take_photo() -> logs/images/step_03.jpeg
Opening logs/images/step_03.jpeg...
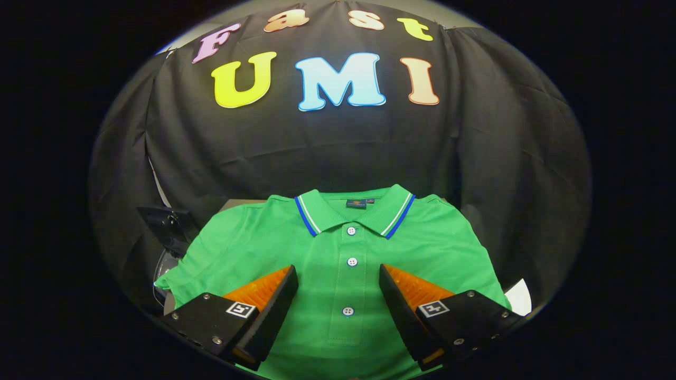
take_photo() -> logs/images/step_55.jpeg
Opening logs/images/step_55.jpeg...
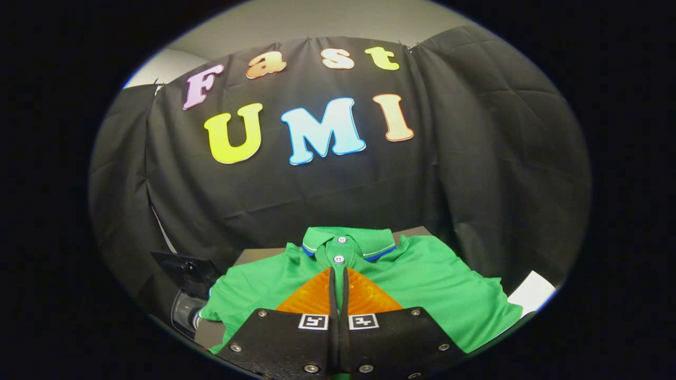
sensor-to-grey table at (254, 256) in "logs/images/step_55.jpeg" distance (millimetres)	298
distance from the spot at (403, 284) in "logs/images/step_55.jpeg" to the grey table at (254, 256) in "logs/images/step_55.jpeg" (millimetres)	282
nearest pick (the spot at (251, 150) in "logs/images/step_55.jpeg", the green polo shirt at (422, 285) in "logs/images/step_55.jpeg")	green polo shirt at (422, 285) in "logs/images/step_55.jpeg"
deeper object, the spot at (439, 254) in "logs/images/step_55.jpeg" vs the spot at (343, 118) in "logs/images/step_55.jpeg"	spot at (343, 118) in "logs/images/step_55.jpeg"
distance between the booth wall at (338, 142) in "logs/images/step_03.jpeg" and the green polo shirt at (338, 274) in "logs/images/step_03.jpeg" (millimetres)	649
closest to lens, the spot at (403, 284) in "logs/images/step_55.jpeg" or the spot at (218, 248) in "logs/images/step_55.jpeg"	spot at (403, 284) in "logs/images/step_55.jpeg"
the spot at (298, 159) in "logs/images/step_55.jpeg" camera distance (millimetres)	752
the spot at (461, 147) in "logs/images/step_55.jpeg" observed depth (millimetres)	631
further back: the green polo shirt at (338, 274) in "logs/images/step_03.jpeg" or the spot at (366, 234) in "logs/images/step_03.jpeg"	spot at (366, 234) in "logs/images/step_03.jpeg"
